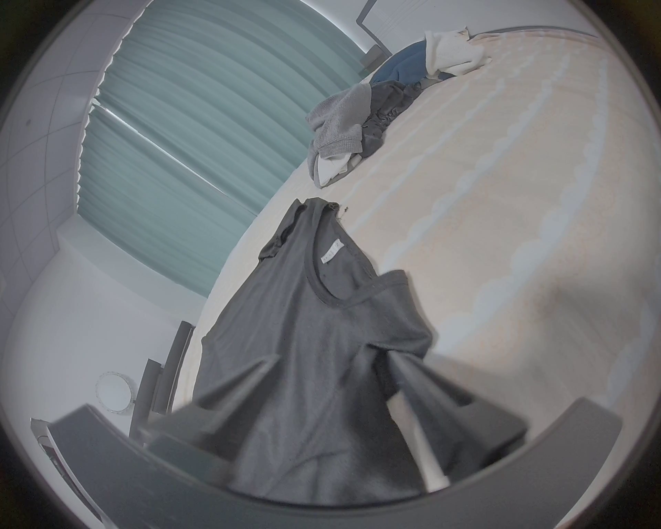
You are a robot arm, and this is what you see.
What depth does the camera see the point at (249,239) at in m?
0.87 metres
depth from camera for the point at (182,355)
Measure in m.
1.60 metres
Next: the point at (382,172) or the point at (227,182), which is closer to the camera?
the point at (382,172)
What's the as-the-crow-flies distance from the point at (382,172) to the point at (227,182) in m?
1.69 metres
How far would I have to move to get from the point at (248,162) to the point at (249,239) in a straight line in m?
0.95 metres
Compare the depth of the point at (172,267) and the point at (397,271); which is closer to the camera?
the point at (397,271)
